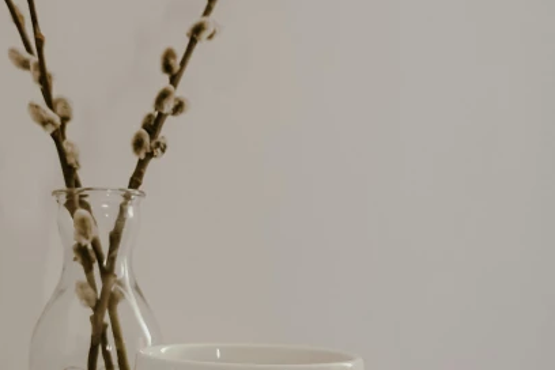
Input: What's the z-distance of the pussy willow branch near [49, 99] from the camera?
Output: 501 millimetres
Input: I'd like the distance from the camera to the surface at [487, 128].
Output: 650 millimetres
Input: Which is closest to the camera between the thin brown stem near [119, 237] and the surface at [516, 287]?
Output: the thin brown stem near [119, 237]
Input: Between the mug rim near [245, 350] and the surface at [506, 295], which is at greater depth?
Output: the surface at [506, 295]
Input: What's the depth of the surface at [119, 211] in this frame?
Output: 497 millimetres
